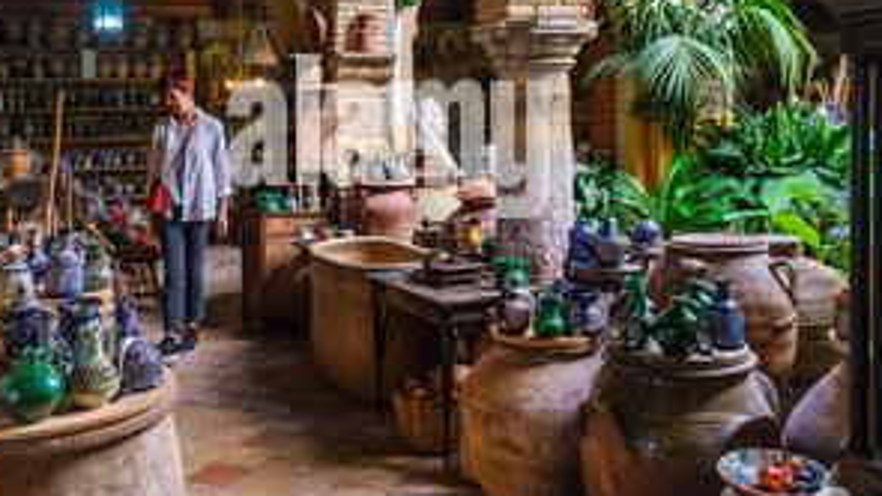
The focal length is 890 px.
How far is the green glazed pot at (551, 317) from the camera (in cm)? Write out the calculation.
Edges: (551, 291), (551, 338)
Real size ≈ 16.7 cm
Size in the image = 338 - 291 = 47 px
Depth = focal length × real size / size in the image = 890 × 16.7 / 47 = 316.2 cm
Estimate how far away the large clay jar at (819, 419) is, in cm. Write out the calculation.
Edges: (844, 361), (806, 456)
Real size ≈ 28.5 cm
Size in the image = √((844 - 806)² + (456 - 361)²) = 102 px
Depth = focal length × real size / size in the image = 890 × 28.5 / 102 = 248.7 cm
